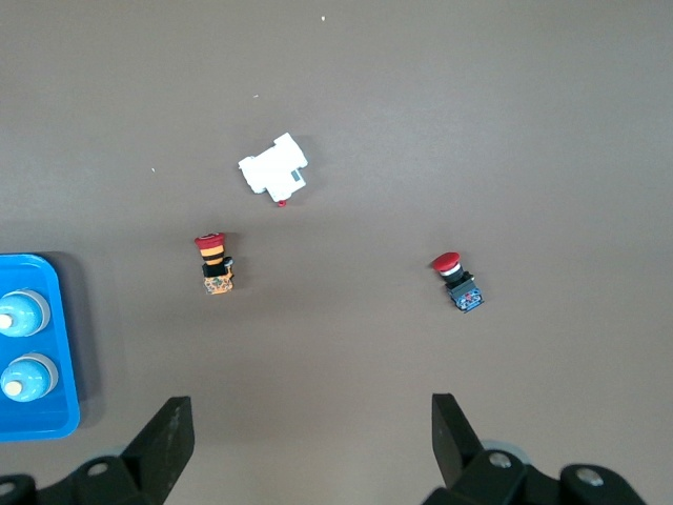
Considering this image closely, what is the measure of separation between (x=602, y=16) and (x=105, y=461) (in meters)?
0.669

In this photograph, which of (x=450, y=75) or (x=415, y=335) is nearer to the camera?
(x=450, y=75)

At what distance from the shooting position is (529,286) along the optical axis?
572 millimetres

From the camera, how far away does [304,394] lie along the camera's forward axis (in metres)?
0.595

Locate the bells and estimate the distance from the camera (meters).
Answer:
(21, 312), 0.529 meters

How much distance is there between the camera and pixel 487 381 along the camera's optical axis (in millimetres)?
596

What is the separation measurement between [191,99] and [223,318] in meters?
0.295

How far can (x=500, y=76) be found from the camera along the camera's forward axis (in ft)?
1.715

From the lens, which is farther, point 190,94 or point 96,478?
point 190,94

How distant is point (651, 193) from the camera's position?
1.809 feet

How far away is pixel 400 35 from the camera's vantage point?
1.681 feet

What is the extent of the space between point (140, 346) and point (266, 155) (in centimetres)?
32.9

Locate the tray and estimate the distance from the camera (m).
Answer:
(43,422), 0.575 m

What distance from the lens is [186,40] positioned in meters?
0.509

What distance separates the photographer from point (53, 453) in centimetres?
60.5

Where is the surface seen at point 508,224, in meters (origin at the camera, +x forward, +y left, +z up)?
(0.556, -0.232, 0.040)

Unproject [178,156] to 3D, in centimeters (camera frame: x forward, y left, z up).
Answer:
(53.4, 21.2, 12.9)

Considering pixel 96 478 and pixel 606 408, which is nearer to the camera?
pixel 96 478

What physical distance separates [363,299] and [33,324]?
1.463 ft
